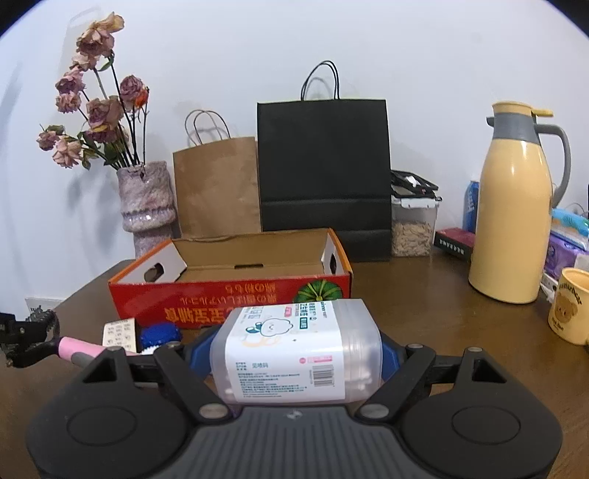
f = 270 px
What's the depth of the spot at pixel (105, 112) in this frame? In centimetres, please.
36.7 centimetres
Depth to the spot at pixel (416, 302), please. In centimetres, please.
37.6 centimetres
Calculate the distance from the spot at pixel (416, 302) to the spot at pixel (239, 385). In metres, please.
0.347 metres
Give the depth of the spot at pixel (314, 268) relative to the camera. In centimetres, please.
52.6 centimetres
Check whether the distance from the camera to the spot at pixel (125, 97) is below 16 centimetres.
No
